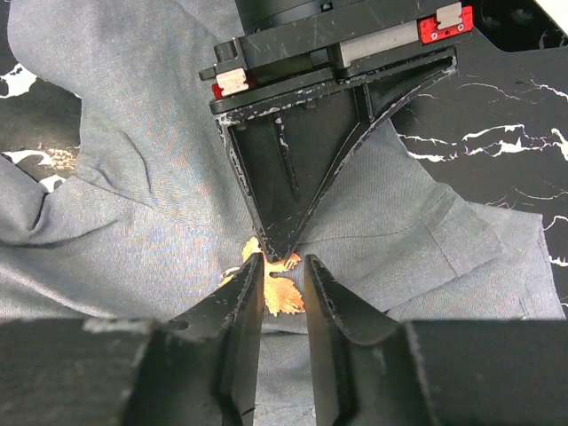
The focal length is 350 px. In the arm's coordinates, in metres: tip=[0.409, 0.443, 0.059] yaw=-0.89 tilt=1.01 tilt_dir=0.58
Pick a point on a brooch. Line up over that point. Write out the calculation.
Brooch: pixel (282, 297)
Going straight down, the gripper lands at: (275, 262)
Gap right in the image ≈ 0.005 m
Gap up in the image ≈ -0.018 m
Image right, in the arm's axes = (cos(yaw), sin(yaw)) = (cos(-0.89), sin(-0.89)) = (0.629, -0.777)
Image up, in the arm's axes = (-sin(yaw), cos(yaw)) = (0.777, 0.629)
Move = gap right × image right + gap up × image up = 0.005 × (0.629, -0.777) + (-0.018) × (0.777, 0.629) = (-0.011, -0.015) m
New position = tip + move = (0.409, 0.443) + (-0.011, -0.015) = (0.398, 0.428) m
Distance to move = √((-0.011)² + (-0.015)²) = 0.019 m
Already lined up (within 0.02 m)? 0.019 < 0.02, so yes
